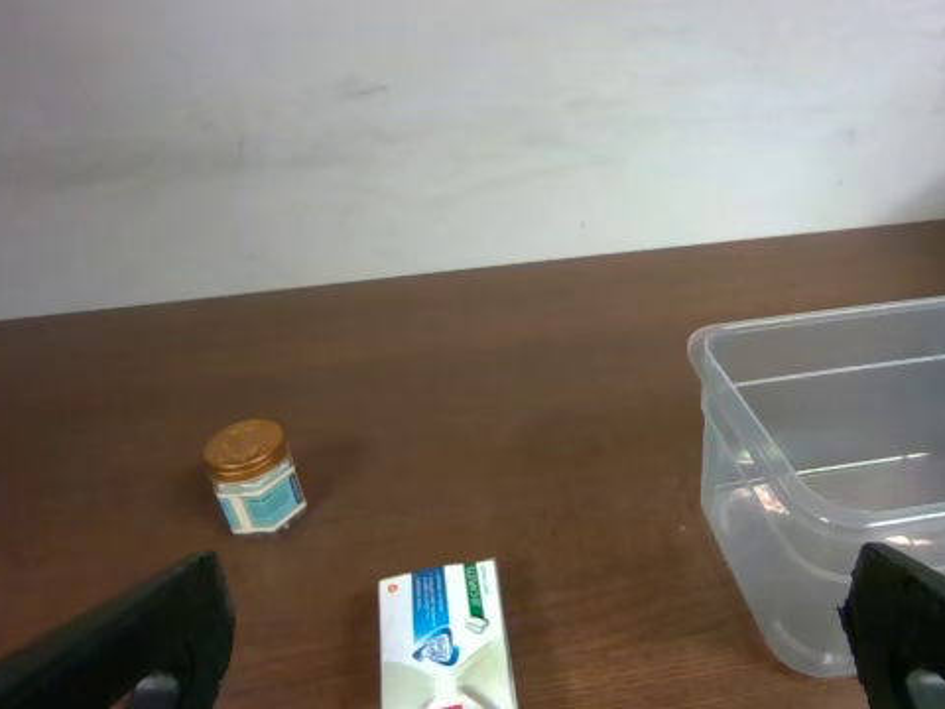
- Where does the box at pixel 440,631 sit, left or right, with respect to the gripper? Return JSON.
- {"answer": "left"}
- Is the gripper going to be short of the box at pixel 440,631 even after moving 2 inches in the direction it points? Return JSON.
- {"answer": true}
